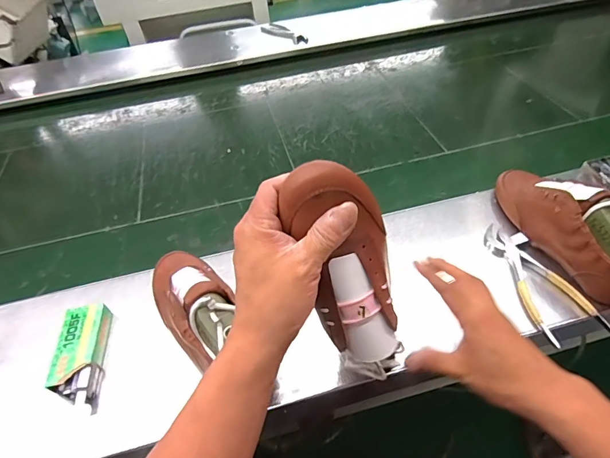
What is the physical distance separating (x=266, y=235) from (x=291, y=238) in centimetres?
2.2

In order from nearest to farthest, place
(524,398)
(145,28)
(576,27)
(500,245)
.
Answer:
(524,398)
(500,245)
(576,27)
(145,28)

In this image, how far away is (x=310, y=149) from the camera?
33.73 inches

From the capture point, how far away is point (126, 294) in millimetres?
566

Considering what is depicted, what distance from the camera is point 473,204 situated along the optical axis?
635mm

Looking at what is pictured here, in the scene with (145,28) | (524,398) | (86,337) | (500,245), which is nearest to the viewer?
(524,398)

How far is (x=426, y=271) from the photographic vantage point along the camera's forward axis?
41.2 centimetres

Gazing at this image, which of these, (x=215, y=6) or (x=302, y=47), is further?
(x=215, y=6)

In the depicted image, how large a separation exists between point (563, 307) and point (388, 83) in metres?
0.702

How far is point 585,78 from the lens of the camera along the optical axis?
1405 mm

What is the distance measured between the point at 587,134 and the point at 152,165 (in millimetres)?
1388

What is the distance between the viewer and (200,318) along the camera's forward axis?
425mm

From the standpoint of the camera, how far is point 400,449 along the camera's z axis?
3.325 ft

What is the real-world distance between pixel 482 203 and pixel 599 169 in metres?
0.173

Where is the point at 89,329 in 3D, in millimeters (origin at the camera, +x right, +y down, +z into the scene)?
(-274, 127, 501)

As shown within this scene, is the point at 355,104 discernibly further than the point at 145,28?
No

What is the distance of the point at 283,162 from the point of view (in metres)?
0.820

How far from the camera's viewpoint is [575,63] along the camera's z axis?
1419 mm

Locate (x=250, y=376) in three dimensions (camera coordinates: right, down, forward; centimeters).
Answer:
(-3.8, 10.3, 27.7)

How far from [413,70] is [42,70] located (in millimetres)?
1395

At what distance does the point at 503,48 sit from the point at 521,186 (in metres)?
0.742

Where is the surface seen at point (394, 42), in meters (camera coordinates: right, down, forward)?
(0.280, -0.580, 1.233)

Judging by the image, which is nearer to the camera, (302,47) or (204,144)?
(204,144)
